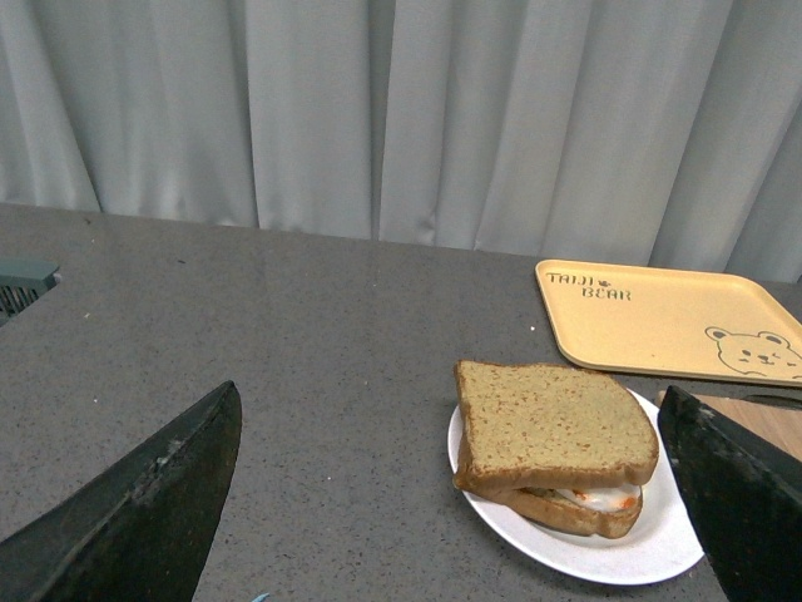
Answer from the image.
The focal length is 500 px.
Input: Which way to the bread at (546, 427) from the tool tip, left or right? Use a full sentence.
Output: In this image, the bread at (546, 427) sits on the gripper's right.
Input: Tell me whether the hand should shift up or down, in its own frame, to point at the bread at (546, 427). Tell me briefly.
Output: Move the gripper down.
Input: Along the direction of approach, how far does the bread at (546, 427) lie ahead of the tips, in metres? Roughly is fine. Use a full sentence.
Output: Projected onto the approach axis, the distance from the fingertips to the bread at (546, 427) comes to 0.19 m.
